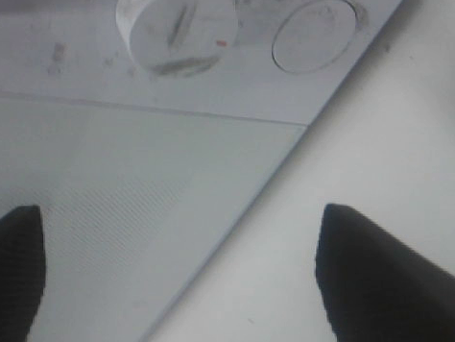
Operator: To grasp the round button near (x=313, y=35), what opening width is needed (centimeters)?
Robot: About 3.4 cm
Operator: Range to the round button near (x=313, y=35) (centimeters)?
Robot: About 18.6 cm
